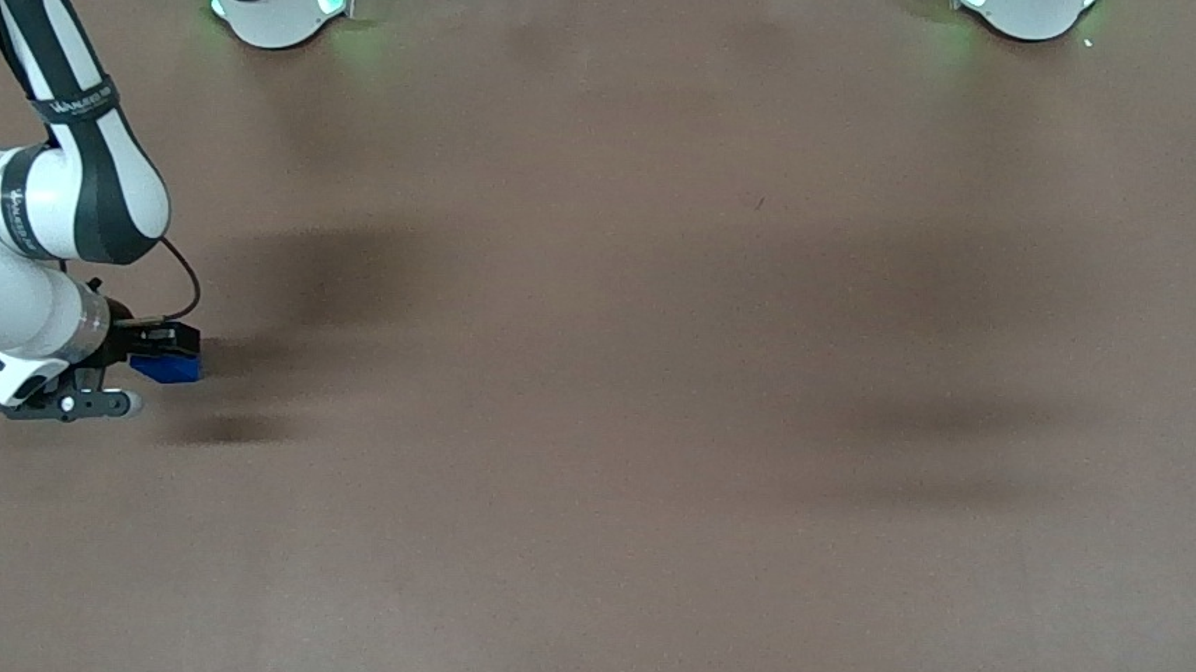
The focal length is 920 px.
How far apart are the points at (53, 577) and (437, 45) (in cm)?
81.6
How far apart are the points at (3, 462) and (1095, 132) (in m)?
1.427
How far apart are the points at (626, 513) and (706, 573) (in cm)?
11.2
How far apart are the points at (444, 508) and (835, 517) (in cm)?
44.9
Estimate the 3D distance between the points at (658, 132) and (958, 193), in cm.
40.0
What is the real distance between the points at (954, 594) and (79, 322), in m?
0.925
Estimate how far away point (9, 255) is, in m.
0.763
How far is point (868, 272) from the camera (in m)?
1.158
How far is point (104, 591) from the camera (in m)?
1.039
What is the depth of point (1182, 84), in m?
1.246
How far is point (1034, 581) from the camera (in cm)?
102.0
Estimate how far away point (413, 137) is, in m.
1.248
